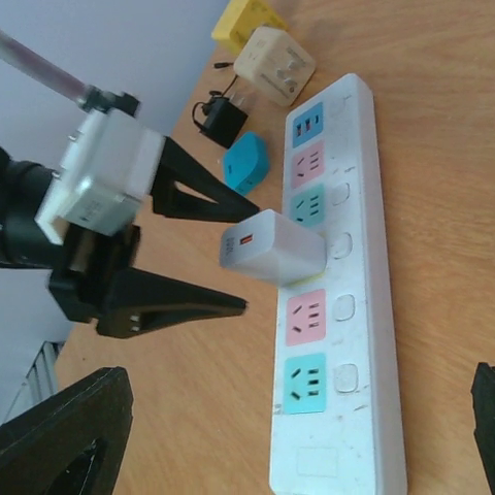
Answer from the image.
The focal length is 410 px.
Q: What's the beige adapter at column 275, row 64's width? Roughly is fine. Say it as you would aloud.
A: seven centimetres
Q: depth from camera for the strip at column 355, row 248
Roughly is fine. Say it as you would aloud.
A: twenty-six centimetres
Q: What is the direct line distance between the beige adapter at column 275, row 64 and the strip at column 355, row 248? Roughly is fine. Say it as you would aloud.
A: twenty-three centimetres
